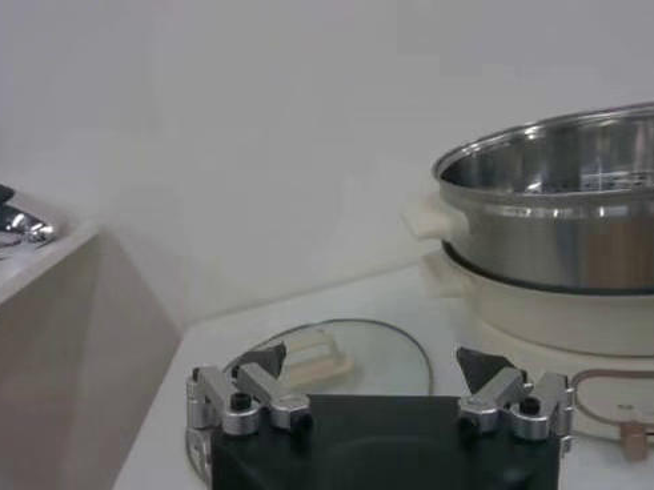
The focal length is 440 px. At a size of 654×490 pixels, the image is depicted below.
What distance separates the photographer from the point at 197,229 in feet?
2.35

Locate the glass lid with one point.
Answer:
[329,368]

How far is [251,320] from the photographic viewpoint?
704mm

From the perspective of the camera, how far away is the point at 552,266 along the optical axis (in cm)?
30.2

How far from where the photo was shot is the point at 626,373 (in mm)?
309

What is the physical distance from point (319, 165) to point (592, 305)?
46.3 centimetres

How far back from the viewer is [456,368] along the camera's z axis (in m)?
0.48

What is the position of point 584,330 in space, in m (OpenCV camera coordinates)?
(0.191, 0.064, 0.311)

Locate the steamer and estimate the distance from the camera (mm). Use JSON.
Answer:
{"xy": [614, 201], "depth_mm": 261}

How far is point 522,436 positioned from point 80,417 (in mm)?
919

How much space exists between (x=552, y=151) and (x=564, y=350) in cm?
24.8

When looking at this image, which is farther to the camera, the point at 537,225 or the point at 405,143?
the point at 405,143

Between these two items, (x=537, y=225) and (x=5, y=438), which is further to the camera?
(x=5, y=438)

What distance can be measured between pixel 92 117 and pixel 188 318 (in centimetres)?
34.9

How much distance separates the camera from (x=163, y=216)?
70.8cm

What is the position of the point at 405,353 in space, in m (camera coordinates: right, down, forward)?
(0.096, 0.131, 0.524)

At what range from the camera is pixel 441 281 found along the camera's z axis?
0.40 metres

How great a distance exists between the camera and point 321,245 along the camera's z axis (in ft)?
2.39

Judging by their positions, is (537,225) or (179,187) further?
(179,187)
